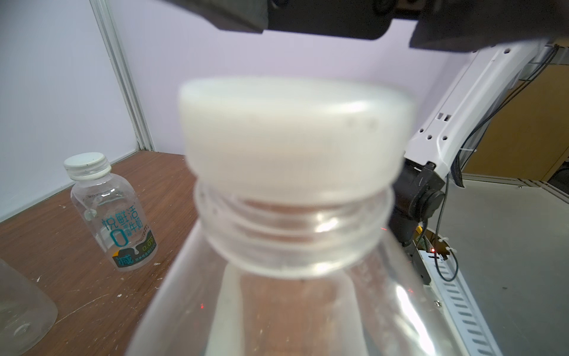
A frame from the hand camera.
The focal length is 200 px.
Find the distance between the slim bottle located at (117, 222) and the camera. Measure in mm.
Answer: 262 millimeters
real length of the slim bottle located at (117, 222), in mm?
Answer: 165 millimeters
